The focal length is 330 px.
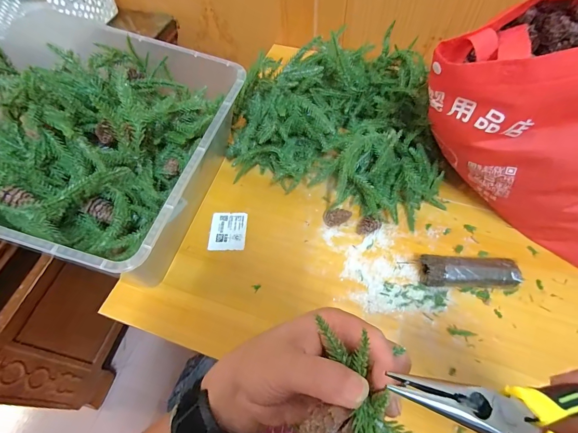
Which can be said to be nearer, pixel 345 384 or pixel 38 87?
pixel 345 384

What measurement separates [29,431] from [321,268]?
1574 mm

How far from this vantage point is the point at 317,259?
0.426 m

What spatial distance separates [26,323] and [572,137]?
80.2cm

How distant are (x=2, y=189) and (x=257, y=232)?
0.892ft

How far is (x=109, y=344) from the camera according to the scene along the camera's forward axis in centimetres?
77.8

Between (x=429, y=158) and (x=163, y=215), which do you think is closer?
(x=163, y=215)

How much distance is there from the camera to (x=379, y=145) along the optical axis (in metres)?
0.432

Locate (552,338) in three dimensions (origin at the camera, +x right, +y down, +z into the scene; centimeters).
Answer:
(29.5, 13.7, 36.9)

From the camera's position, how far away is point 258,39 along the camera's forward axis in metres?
0.709

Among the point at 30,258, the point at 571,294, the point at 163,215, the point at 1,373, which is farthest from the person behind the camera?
the point at 30,258

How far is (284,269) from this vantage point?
16.64 inches

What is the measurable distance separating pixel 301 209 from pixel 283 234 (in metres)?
0.046

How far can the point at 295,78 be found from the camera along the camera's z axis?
46.2cm

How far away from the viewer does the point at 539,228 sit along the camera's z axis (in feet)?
1.367

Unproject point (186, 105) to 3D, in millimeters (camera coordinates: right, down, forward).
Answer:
(-126, -136, 404)

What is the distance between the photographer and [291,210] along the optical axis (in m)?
0.466

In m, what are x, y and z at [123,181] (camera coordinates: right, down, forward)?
(-0.174, -0.037, 0.344)

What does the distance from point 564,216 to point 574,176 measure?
5.2 centimetres

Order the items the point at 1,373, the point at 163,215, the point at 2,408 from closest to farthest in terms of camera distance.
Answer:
1. the point at 163,215
2. the point at 1,373
3. the point at 2,408

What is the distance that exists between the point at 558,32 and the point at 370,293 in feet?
1.401

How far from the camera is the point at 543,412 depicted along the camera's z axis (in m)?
0.154

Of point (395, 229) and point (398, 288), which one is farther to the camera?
point (395, 229)
